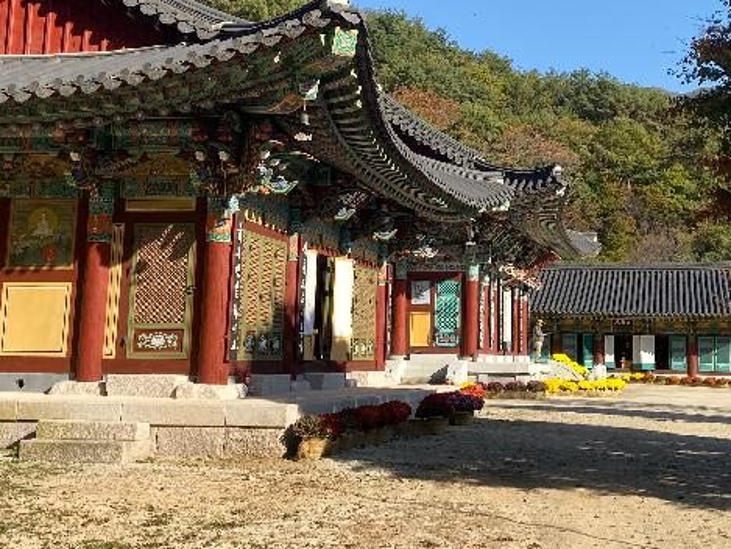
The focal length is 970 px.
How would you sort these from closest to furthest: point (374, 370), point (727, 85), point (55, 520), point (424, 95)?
point (55, 520)
point (727, 85)
point (374, 370)
point (424, 95)

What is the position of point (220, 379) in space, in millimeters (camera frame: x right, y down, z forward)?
(-2074, 1504, 14566)

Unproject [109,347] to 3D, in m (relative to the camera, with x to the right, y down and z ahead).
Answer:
(-3.76, 1.05, 15.01)

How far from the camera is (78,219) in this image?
50.3 feet

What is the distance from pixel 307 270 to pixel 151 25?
5.12 meters

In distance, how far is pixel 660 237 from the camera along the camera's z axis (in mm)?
77263

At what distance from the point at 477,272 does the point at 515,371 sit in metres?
4.68

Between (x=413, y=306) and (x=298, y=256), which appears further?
(x=413, y=306)

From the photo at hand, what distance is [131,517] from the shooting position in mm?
9734

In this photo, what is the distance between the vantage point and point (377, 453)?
48.7 ft

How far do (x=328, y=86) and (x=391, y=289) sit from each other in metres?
16.4

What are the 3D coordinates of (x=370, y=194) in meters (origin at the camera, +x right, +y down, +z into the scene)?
(0.11, -1.66, 19.94)

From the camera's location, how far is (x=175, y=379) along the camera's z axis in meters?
14.6

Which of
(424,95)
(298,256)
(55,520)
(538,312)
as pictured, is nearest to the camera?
(55,520)

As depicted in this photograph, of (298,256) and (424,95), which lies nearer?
(298,256)

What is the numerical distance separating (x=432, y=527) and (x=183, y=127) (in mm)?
7329

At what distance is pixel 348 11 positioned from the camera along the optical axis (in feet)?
38.2

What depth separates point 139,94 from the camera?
13.0m

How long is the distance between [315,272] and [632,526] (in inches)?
396

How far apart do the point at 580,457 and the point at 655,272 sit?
4394cm

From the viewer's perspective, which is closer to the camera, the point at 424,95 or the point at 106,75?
the point at 106,75

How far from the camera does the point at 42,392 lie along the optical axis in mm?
15271

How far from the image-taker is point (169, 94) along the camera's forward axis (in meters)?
13.0
